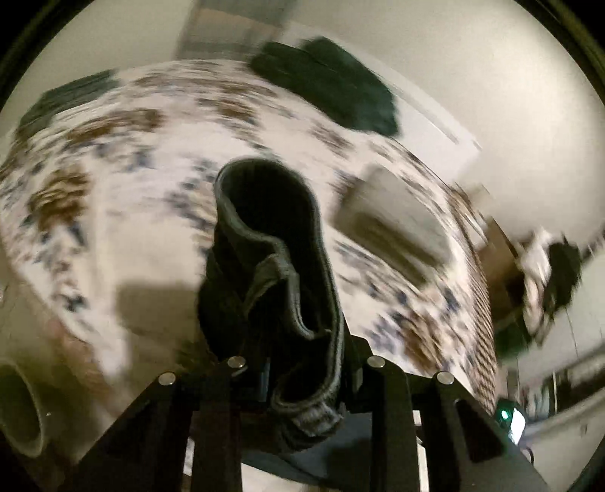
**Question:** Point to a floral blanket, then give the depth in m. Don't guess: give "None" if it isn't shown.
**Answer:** column 125, row 212, 0.298 m

